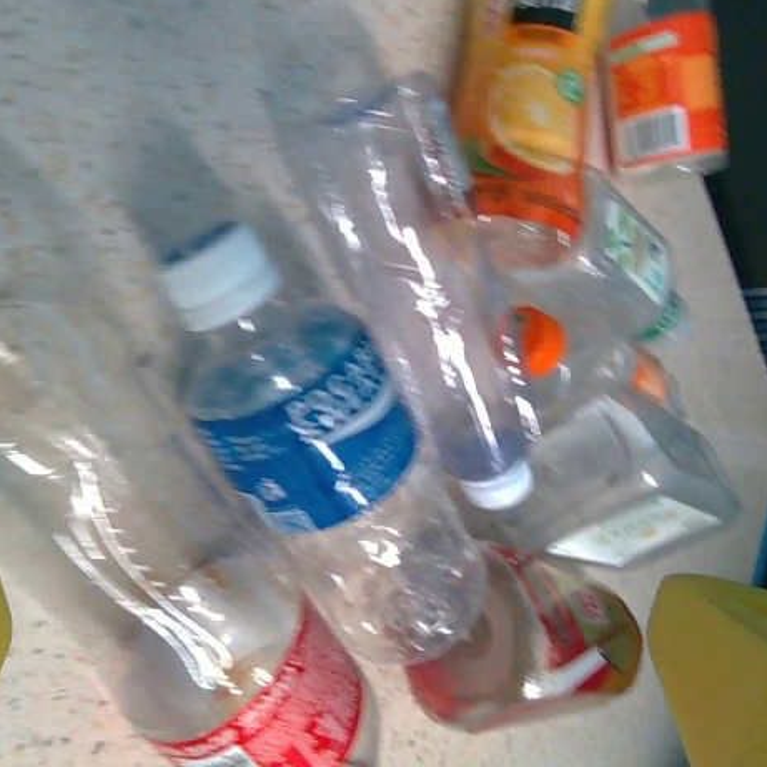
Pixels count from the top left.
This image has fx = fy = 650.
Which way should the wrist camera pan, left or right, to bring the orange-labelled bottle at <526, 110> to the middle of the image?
Right.
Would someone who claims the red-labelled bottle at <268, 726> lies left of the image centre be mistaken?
No.
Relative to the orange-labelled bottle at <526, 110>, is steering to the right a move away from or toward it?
Toward.
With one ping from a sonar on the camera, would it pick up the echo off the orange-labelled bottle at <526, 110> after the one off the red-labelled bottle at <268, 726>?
Yes.
